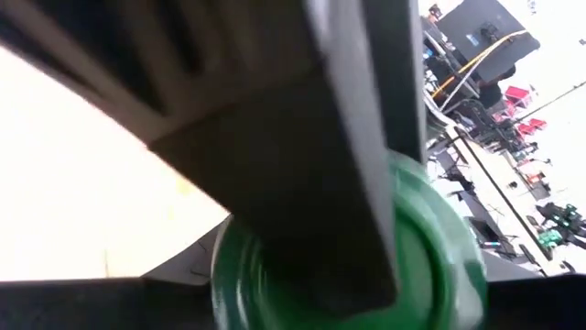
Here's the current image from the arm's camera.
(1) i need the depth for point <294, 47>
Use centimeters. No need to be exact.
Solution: 4 cm
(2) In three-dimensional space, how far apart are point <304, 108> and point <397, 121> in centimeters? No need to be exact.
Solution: 4 cm
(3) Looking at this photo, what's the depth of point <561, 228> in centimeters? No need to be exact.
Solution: 211 cm
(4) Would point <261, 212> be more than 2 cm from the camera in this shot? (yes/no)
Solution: yes
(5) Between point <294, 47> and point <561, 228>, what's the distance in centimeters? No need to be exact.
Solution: 288 cm
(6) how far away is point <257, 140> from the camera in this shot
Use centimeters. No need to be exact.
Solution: 4 cm
